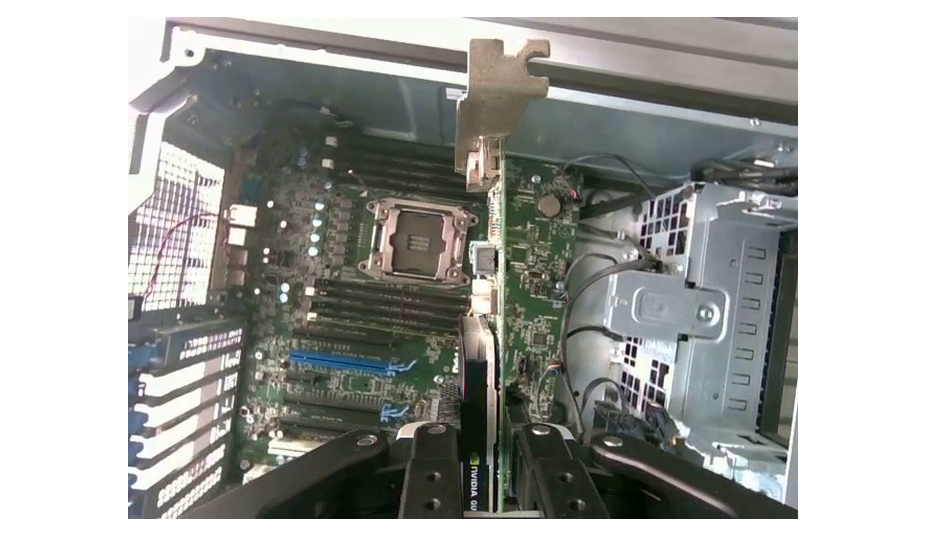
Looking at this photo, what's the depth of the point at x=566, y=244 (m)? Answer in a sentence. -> The camera sees the point at x=566, y=244 at a depth of 0.381 m.
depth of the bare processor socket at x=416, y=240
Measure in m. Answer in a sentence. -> The bare processor socket at x=416, y=240 sits 0.376 m from the camera.
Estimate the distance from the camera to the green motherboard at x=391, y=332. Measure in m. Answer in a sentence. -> The camera depth at the green motherboard at x=391, y=332 is 0.373 m.
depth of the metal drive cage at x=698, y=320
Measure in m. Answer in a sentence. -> Along the camera's viewing axis, the metal drive cage at x=698, y=320 is 0.302 m out.
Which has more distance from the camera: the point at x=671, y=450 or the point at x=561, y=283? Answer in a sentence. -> For the point at x=561, y=283 versus the point at x=671, y=450, the deeper object is the point at x=561, y=283.
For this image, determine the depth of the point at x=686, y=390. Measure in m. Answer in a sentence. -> The camera is separated from the point at x=686, y=390 by 0.302 m.
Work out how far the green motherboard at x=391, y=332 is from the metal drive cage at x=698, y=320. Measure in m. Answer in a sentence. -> The straight-line distance between the green motherboard at x=391, y=332 and the metal drive cage at x=698, y=320 is 0.249 m.
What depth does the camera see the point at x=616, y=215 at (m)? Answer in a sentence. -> The estimated depth of the point at x=616, y=215 from the camera is 0.402 m.
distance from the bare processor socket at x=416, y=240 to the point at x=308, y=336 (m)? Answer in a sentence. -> The actual distance between the bare processor socket at x=416, y=240 and the point at x=308, y=336 is close to 0.130 m.
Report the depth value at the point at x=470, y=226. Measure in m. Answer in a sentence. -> The point at x=470, y=226 is at a depth of 0.379 m.
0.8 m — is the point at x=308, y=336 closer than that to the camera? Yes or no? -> yes
